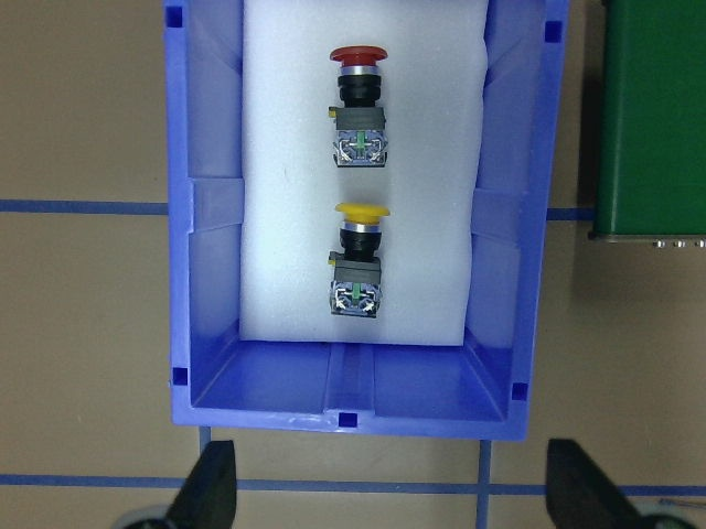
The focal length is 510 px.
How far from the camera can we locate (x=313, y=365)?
1.171 feet

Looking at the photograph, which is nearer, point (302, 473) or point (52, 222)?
point (52, 222)

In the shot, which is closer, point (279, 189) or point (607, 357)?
point (279, 189)

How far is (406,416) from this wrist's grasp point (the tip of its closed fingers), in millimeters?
136

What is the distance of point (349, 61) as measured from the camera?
0.333 m

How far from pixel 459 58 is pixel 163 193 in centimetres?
24.6

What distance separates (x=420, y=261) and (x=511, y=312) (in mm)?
106

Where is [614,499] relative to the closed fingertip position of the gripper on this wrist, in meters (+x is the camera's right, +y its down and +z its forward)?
(0.045, -0.006, -0.048)

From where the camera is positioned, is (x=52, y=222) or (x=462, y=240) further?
(x=52, y=222)

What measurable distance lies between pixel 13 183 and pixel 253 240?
20.2cm

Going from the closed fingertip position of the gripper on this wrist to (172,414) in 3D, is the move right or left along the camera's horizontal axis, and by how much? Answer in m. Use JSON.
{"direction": "left", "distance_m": 0.116}

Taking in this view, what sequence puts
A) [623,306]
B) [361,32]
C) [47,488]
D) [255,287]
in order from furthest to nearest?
[47,488] → [623,306] → [255,287] → [361,32]

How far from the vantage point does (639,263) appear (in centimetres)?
41.4

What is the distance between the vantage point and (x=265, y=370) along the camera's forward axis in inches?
13.60

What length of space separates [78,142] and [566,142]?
0.379 metres

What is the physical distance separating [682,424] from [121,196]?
0.504m

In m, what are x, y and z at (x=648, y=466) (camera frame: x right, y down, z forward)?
(0.254, 0.174, 0.443)

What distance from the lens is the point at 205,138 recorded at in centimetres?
29.5

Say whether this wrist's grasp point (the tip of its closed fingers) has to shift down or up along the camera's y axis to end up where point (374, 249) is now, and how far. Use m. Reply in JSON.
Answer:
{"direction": "up", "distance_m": 0.069}

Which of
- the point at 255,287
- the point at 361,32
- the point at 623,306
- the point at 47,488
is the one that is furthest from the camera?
the point at 47,488

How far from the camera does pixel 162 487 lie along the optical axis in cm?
44.8

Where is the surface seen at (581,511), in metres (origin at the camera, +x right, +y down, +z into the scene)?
(0.055, 0.059, 0.123)

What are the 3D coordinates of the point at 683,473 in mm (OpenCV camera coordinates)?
(286, 181, 444)

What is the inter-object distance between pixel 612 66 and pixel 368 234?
0.190 meters

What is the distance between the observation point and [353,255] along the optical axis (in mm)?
354

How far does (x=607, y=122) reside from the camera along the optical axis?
334 millimetres

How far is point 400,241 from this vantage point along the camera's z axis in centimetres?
38.0
